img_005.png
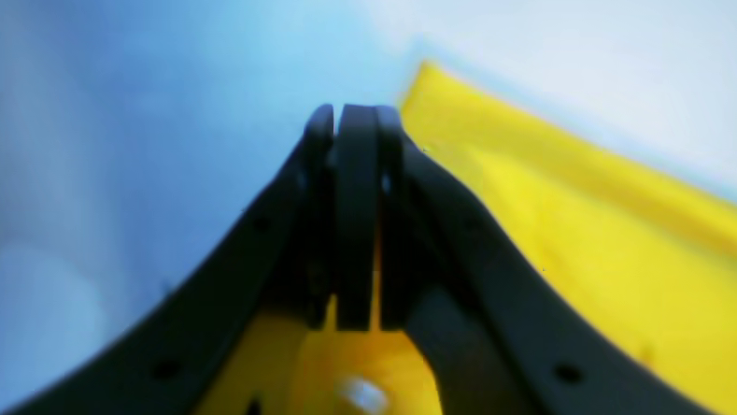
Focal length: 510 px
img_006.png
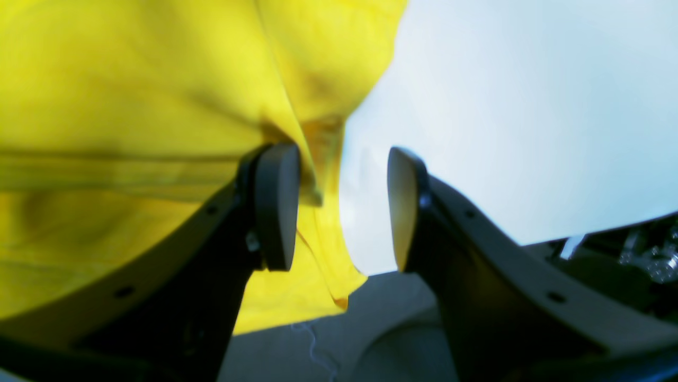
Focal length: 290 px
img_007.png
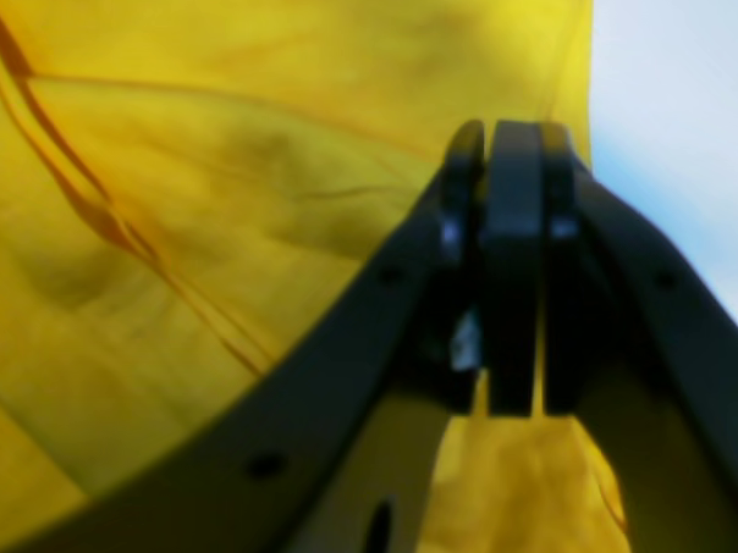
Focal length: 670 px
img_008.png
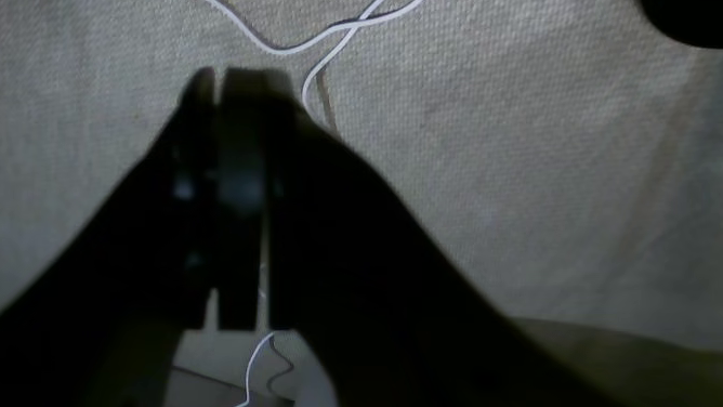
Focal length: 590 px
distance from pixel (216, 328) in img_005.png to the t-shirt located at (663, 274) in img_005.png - 181 mm
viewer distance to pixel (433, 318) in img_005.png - 86 mm
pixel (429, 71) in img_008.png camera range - 457 mm
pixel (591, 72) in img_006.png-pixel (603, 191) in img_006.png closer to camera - pixel (591, 72) in img_006.png
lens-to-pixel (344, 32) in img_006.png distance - 136 mm
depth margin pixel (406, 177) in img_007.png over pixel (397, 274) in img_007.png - 90 mm
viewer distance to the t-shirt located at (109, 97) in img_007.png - 198 mm
